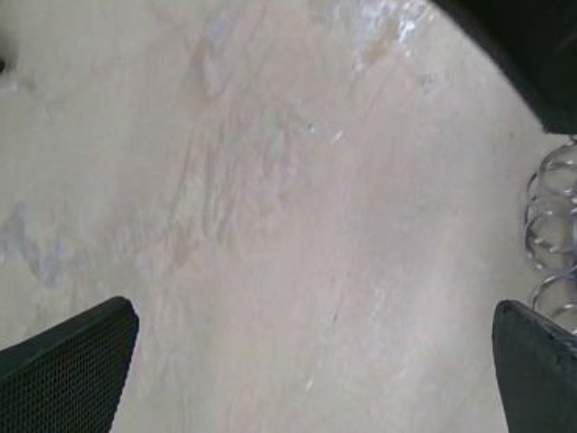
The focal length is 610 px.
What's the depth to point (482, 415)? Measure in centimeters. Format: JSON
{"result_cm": 21.9}
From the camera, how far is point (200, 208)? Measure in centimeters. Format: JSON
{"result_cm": 29.0}
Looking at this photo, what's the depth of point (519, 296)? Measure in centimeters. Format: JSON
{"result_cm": 21.1}
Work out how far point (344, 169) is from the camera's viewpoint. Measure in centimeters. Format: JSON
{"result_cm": 25.1}
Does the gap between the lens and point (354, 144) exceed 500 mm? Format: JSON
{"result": false}
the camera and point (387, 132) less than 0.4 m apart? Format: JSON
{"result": true}
